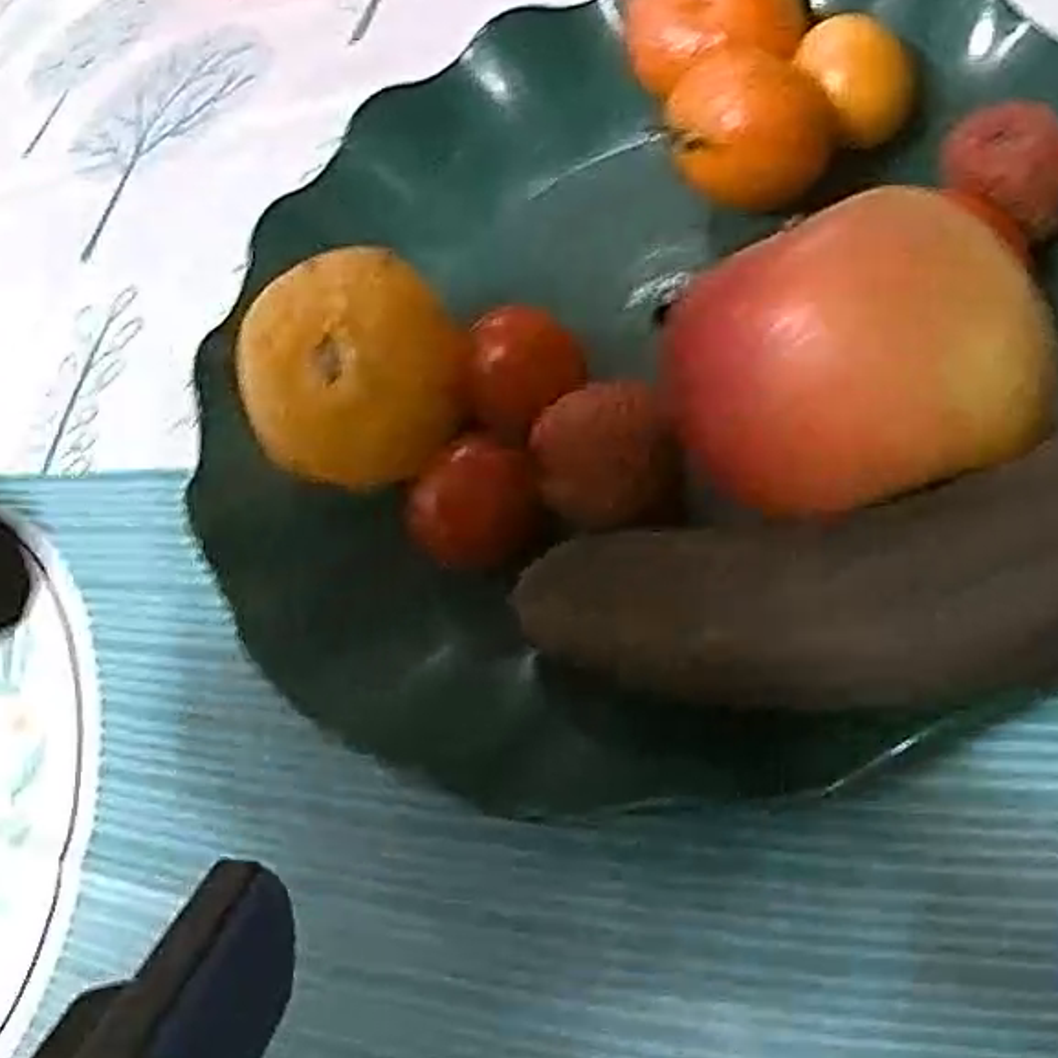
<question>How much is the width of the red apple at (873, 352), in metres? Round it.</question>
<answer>I'd put it at 0.07 m.</answer>
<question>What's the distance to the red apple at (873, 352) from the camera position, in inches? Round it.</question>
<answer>It's roughly 7 in from the lens.</answer>
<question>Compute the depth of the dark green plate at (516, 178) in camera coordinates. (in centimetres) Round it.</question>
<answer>Around 30 cm.</answer>
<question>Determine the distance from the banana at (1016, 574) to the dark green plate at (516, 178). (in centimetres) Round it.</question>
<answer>It's about 20 cm.</answer>
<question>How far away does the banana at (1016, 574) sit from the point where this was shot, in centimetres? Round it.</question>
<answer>The depth is 17 cm.</answer>
